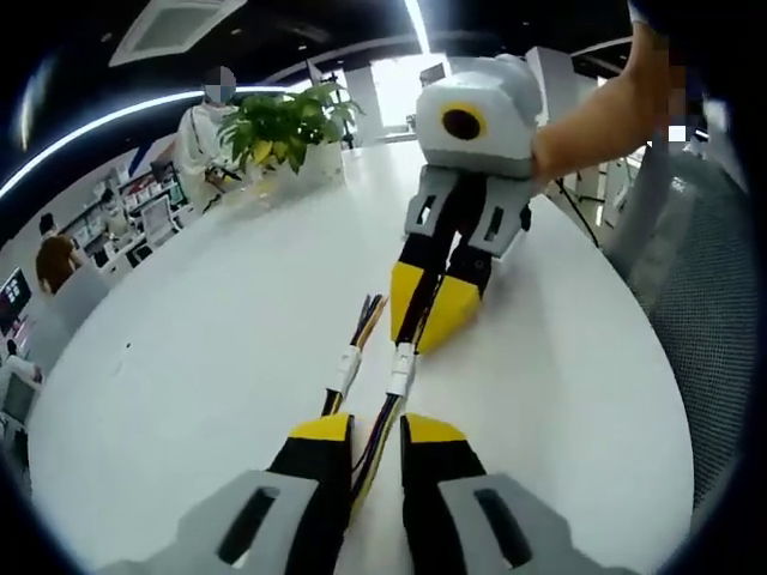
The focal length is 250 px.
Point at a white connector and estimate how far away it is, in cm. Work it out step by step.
Position in the image: (403, 368)
Edge pixels: (399, 394), (407, 343)
Apparent size = sqrt((407 - 399)^2 + (394 - 343)^2) = 52 px
True size ≈ 3.0 cm
Distance = focal length * true size / apparent size = 250 * 3.0 / 52 = 14.4 cm
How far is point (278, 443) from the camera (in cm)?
12.0
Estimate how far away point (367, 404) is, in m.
0.14
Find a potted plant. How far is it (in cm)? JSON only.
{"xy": [289, 134], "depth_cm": 47.2}
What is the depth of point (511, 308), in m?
0.17
